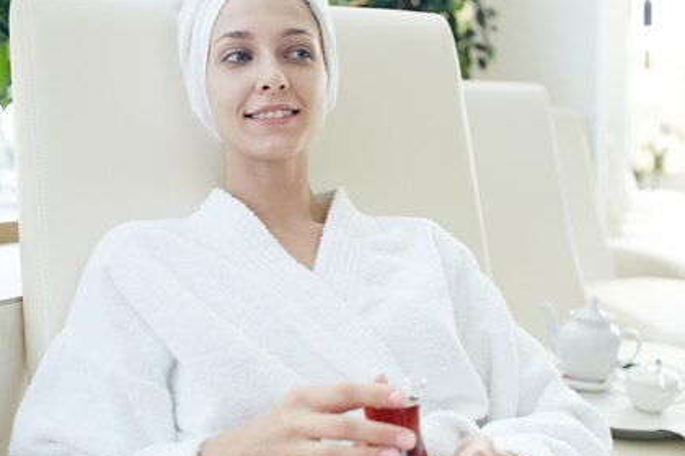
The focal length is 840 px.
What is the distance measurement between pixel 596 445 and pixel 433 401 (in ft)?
0.72

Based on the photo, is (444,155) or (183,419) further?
(444,155)

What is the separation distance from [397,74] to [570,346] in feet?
1.97

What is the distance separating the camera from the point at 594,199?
117 inches

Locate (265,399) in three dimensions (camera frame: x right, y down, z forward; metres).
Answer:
(-0.09, 0.21, 1.00)

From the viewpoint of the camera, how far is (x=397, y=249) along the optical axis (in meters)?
1.23

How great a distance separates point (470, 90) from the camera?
2.26 m

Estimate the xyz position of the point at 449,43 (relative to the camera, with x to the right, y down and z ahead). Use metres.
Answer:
(0.21, -0.36, 1.63)

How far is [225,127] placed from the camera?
119 centimetres

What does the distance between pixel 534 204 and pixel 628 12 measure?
111 inches

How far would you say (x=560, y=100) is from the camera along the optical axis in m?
3.34

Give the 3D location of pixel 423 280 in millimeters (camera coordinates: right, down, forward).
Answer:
(113, 74, 1173)

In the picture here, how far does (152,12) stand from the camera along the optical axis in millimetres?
1330

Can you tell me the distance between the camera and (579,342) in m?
1.56

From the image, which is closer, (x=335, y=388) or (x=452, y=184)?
(x=335, y=388)

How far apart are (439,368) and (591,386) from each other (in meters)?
0.58

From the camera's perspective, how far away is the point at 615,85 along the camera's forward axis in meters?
4.94

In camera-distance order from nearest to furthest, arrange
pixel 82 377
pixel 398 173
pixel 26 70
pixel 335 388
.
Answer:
1. pixel 335 388
2. pixel 82 377
3. pixel 26 70
4. pixel 398 173

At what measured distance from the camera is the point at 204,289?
1.06 metres

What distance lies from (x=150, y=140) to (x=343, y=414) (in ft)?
1.95

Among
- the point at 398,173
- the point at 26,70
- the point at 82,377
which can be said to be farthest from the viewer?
the point at 398,173

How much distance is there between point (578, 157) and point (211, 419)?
87.1 inches

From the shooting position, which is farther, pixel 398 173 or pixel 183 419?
pixel 398 173
